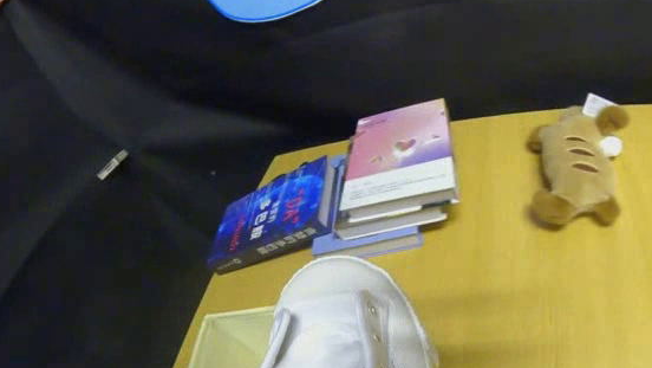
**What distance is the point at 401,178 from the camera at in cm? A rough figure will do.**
About 52 cm.

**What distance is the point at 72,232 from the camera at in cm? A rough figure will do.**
About 87 cm.

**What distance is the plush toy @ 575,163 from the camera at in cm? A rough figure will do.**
About 44 cm.

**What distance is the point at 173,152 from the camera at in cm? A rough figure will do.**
About 105 cm.

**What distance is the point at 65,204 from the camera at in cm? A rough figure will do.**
About 87 cm.

